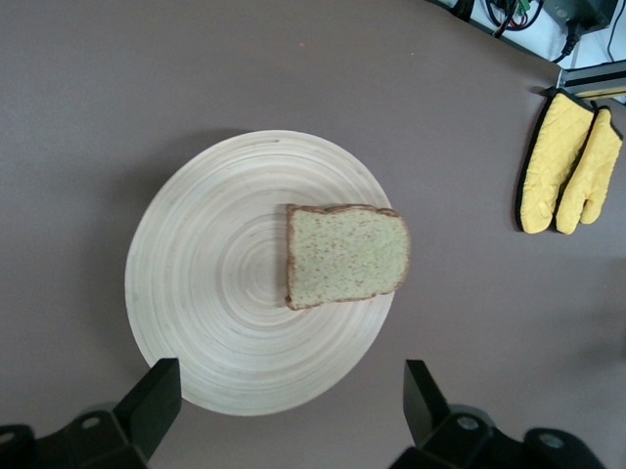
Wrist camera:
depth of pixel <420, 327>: 565 mm
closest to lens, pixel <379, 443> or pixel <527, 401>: pixel <379, 443>
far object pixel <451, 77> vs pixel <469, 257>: pixel <469, 257>
